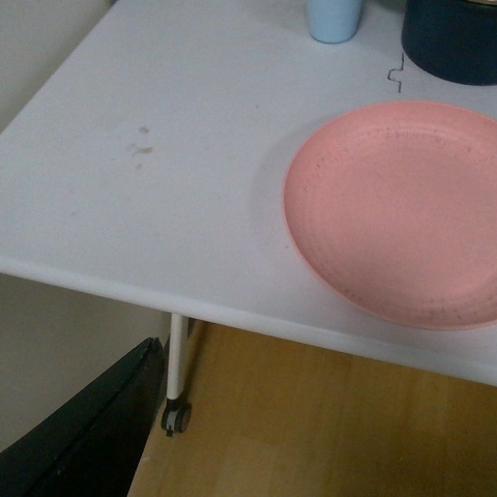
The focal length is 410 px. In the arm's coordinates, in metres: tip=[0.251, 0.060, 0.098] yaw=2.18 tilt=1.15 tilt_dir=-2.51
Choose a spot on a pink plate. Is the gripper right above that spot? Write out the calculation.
Pink plate: pixel (429, 210)
Going straight down, the gripper lands at: (308, 464)
Error right in the image ≈ 0.107 m
Error up in the image ≈ 0.196 m
Image right, in the arm's axes = (cos(yaw), sin(yaw)) = (cos(2.18), sin(2.18)) = (-0.572, 0.820)
Image up, in the arm's axes = (-sin(yaw), cos(yaw)) = (-0.820, -0.572)
Move = error right × image right + error up × image up = 0.107 × (-0.572, 0.820) + 0.196 × (-0.820, -0.572) = (-0.222, -0.024) m
Goal = tip + move = (0.251, 0.060) + (-0.222, -0.024) = (0.029, 0.036) m
Length of the move = √((-0.222)² + (-0.024)²) = 0.223 m
Lined up (within 0.02 m)? 0.223 ≥ 0.02, so no
